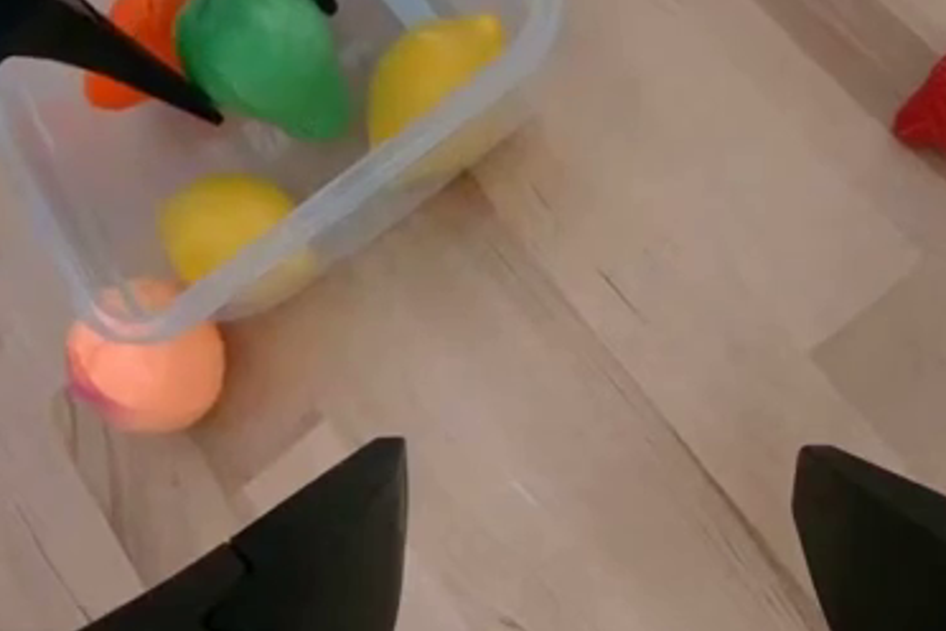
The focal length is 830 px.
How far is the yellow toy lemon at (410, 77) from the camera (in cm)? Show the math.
True span ≈ 4.8 cm
Edges: (369, 111), (487, 15)
Span in the image = sqrt((487 - 369)^2 + (111 - 15)^2) = 152 px
Depth = focal length * true span / span in the image = 830 * 4.8 / 152 = 26.2 cm
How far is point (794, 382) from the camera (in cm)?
25.6
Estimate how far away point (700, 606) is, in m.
0.253
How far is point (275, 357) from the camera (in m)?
0.298
